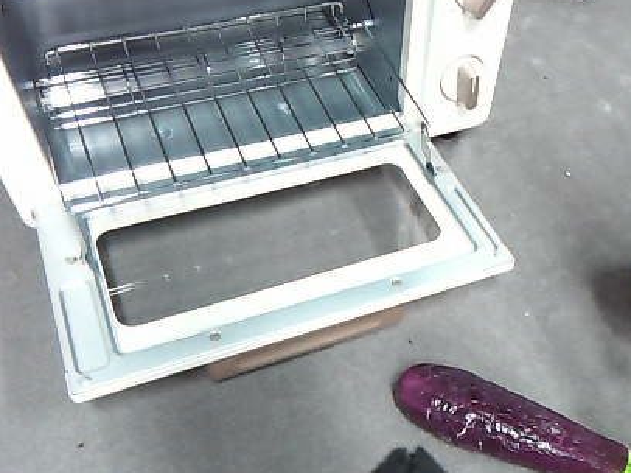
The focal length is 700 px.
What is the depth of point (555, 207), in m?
0.58
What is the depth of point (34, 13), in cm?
55.3
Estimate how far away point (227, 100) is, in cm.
57.4
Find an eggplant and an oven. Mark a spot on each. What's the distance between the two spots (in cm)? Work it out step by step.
Eggplant: at (513, 425), depth ≈ 43.5 cm
Oven: at (449, 17), depth ≈ 49.1 cm
Difference in the image plane ≈ 27.8 cm
Depth difference = 49.1 − 43.5 = 5.6 cm
Straight-line distance = √(difference in the image plane² + depth difference²) = √(27.8² + 5.6²) = 28.4 cm
